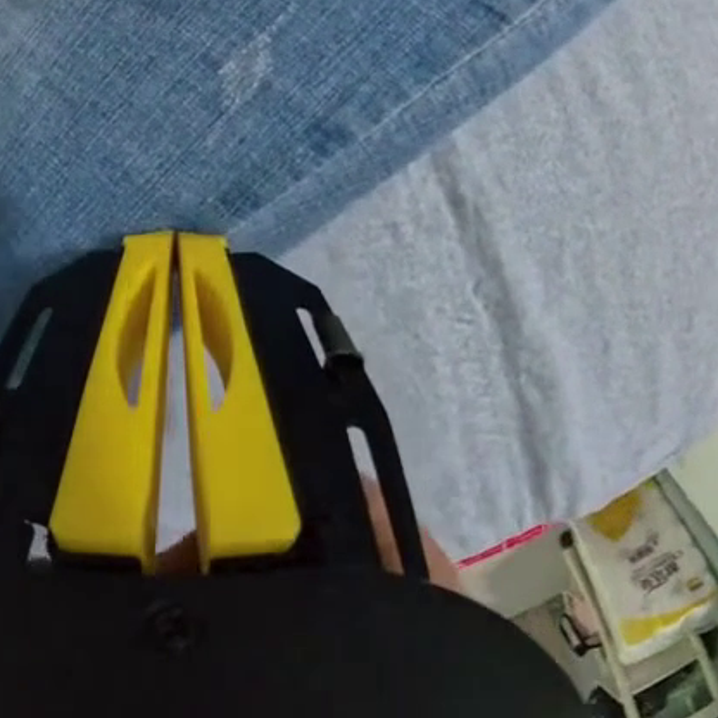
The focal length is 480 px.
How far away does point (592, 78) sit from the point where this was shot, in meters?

0.178 m

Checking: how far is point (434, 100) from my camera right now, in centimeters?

16.7 cm

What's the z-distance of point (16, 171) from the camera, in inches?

6.1 in

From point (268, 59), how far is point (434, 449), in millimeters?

195 mm

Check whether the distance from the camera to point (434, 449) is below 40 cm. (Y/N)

Y

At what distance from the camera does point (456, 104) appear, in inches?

6.7 in

